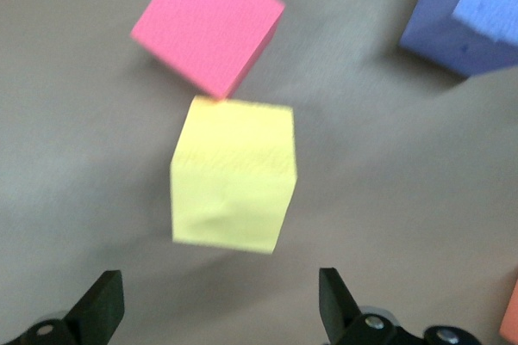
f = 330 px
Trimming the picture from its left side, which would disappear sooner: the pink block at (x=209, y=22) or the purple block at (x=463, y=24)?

the pink block

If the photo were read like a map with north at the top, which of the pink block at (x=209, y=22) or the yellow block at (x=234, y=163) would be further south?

the yellow block

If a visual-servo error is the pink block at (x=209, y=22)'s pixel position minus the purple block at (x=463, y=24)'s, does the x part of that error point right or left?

left

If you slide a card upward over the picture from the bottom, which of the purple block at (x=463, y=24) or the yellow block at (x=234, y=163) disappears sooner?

the yellow block

